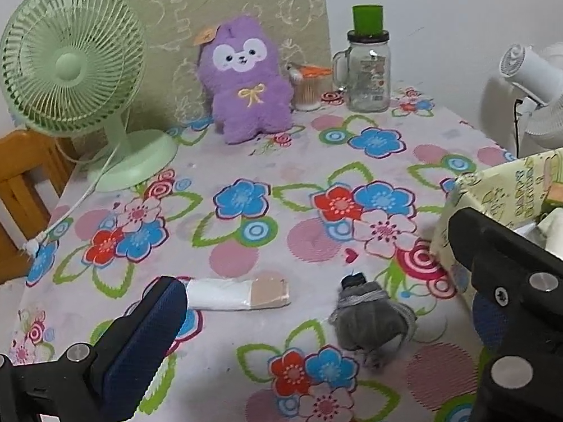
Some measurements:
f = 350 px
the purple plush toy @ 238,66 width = 11.8 centimetres
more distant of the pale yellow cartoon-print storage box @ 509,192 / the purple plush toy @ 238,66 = the purple plush toy
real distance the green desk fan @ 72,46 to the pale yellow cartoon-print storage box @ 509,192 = 49.9 centimetres
